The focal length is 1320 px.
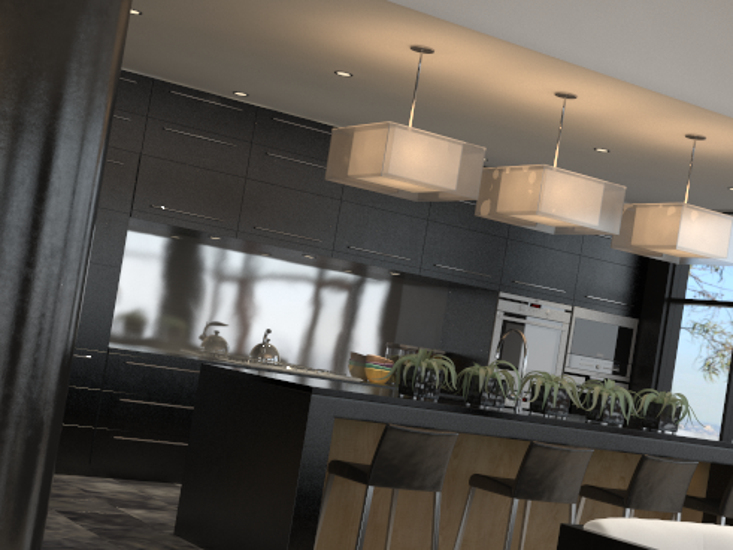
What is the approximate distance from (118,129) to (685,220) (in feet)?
11.7

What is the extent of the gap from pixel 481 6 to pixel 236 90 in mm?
2819

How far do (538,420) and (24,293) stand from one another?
243 cm

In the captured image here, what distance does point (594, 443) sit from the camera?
6312 millimetres

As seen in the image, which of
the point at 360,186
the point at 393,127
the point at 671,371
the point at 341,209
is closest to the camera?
the point at 393,127

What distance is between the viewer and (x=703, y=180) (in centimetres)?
872

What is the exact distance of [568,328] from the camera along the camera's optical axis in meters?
10.1

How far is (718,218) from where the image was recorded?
709 centimetres

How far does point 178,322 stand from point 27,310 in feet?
14.1

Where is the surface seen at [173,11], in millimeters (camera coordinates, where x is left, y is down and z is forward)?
(925, -1276, 6584)

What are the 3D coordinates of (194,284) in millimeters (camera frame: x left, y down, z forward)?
(1185, 73, 9347)

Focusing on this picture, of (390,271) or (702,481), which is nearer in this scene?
(702,481)

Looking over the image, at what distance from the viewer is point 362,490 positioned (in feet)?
20.8

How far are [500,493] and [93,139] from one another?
246 cm

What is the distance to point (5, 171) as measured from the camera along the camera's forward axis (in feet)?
16.4

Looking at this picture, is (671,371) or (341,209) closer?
(341,209)

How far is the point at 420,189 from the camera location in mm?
6473

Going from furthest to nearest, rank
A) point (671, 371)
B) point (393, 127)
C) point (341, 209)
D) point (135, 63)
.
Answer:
point (671, 371) > point (341, 209) > point (135, 63) > point (393, 127)

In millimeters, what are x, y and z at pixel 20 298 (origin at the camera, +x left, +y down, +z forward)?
(1267, 89, 5001)

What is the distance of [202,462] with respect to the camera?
20.9ft

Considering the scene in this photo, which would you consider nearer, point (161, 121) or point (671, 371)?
point (161, 121)

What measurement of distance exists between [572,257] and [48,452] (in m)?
5.81

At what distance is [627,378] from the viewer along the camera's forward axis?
10.5m
